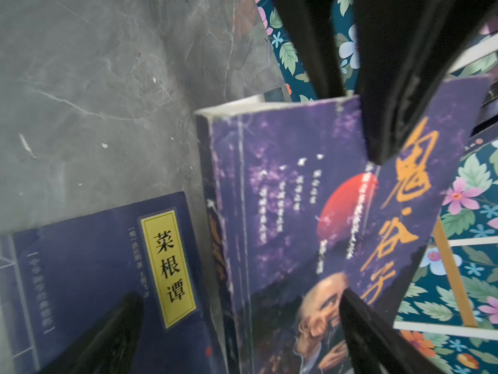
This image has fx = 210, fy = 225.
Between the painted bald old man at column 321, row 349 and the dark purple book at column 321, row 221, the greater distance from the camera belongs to the painted bald old man.
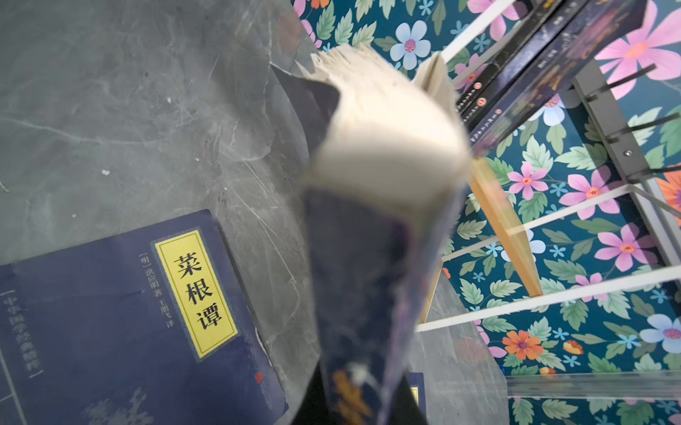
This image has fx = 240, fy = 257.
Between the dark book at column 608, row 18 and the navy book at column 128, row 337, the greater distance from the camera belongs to the dark book.
